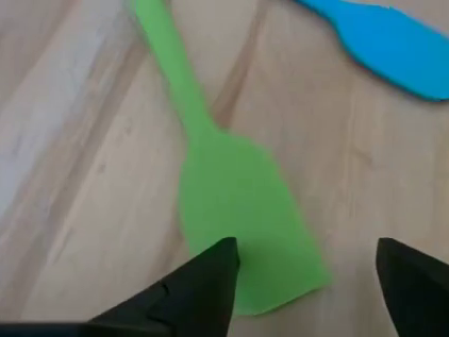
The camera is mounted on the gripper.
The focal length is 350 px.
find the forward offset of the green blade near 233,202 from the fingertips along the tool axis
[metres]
0.017 metres
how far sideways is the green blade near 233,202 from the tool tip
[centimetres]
Left by 2.4 centimetres
